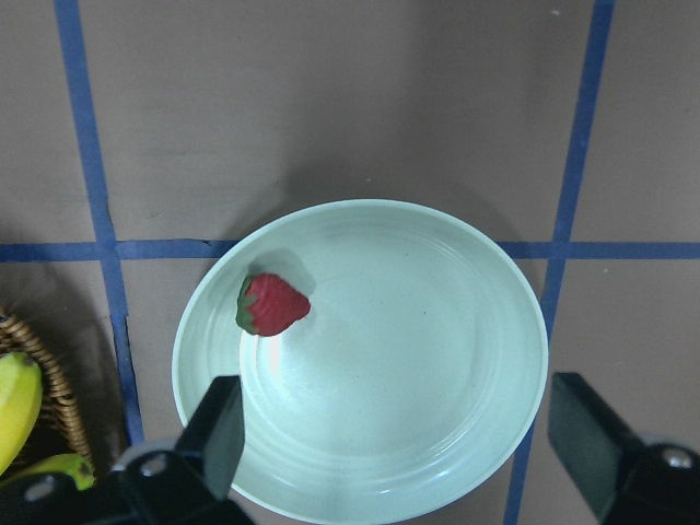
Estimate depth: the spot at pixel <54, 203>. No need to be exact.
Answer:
0.25 meters
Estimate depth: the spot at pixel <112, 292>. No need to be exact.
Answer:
0.27 meters
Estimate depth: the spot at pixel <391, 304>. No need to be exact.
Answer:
0.28 meters
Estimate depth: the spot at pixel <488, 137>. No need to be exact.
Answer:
0.25 meters
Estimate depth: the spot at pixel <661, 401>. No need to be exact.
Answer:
0.32 meters
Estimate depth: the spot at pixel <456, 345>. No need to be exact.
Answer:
0.29 meters
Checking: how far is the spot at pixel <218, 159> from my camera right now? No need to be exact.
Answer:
0.25 meters
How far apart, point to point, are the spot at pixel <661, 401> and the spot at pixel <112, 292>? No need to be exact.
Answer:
0.33 meters
